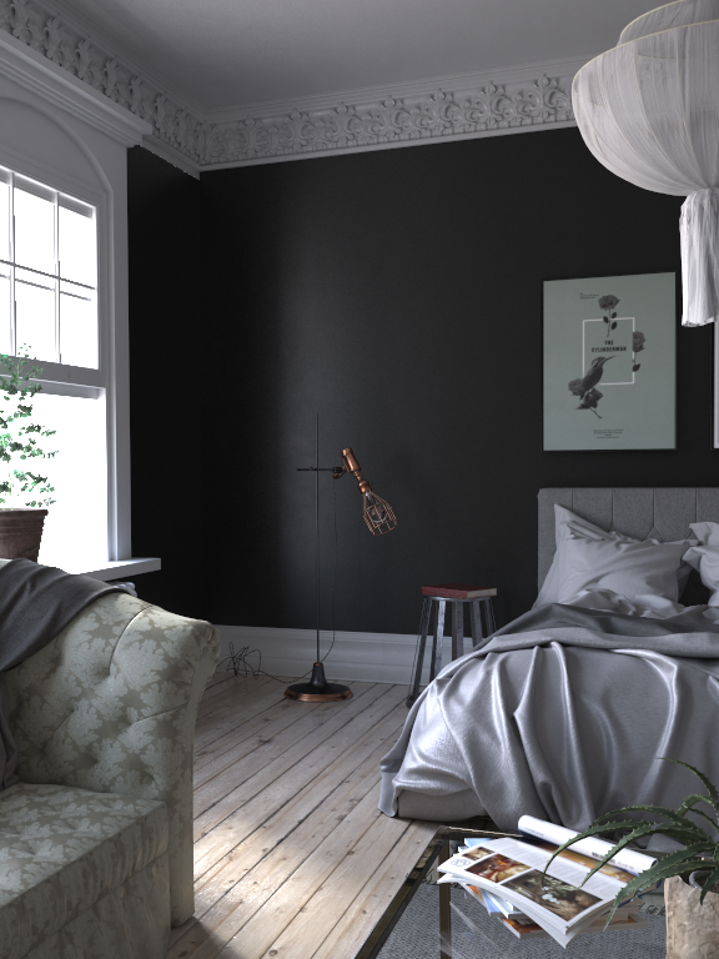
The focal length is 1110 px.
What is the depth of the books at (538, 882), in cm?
221.8
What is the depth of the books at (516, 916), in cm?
222.0
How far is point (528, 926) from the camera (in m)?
2.171
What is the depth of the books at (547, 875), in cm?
222.5
